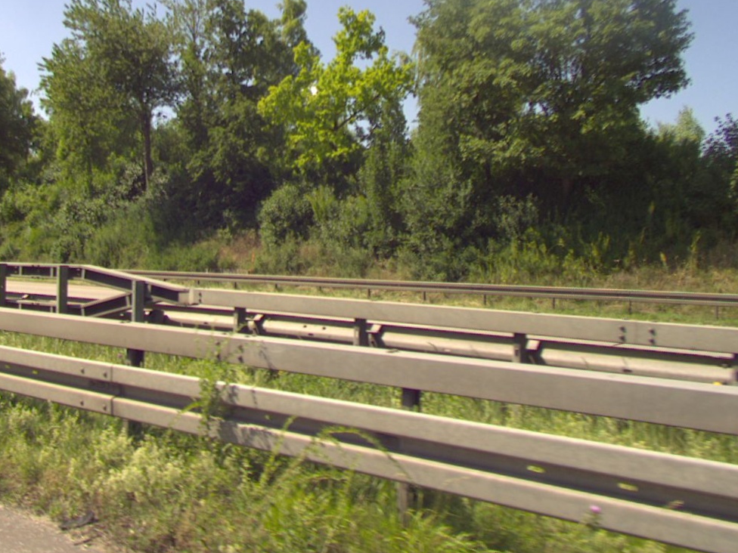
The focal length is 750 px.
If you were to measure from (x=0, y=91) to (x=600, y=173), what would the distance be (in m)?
44.1

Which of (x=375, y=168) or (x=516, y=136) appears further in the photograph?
(x=375, y=168)

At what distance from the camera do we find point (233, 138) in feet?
117

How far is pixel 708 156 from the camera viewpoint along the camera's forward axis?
98.2ft

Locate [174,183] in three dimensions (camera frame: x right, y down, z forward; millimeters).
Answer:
(-10679, -4912, 40314)

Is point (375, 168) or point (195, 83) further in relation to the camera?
point (195, 83)

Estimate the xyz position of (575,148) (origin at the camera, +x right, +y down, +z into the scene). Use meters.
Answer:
(6.78, -4.23, 26.95)

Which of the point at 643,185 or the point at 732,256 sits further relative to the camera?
the point at 643,185

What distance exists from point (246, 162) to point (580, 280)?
17088 millimetres

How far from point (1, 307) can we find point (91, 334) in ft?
10.6

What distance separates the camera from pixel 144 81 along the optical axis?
124 feet

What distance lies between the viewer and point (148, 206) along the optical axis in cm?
4082

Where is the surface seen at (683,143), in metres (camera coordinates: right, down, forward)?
(11.46, -4.89, 30.64)

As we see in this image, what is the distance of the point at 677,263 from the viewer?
26079 mm

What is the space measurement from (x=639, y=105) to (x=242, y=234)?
18.1m

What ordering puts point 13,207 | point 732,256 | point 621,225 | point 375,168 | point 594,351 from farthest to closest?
1. point 13,207
2. point 375,168
3. point 621,225
4. point 732,256
5. point 594,351

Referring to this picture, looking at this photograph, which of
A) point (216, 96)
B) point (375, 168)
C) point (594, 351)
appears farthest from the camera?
point (216, 96)

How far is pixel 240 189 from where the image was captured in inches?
1390

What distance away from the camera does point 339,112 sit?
35.6 metres

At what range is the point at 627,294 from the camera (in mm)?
21833

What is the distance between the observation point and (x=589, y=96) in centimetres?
2615

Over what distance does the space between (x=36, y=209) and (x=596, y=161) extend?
32.5 m

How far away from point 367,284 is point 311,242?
25.4 ft
